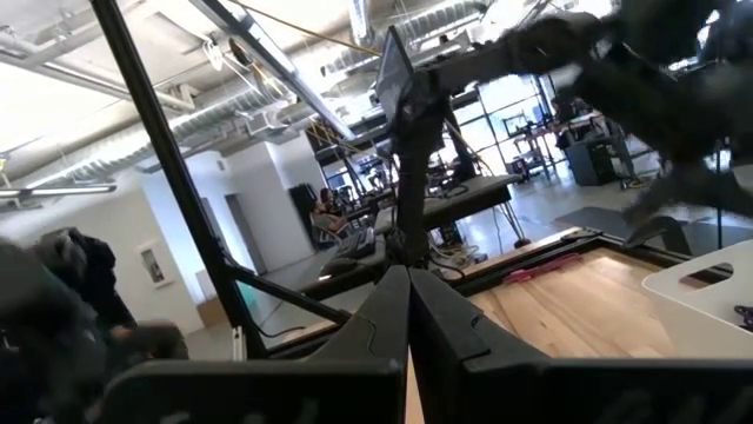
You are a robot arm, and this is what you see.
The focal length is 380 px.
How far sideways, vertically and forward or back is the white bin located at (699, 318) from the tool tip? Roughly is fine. Right by 0.26 m, down by 0.14 m, forward by 0.17 m.
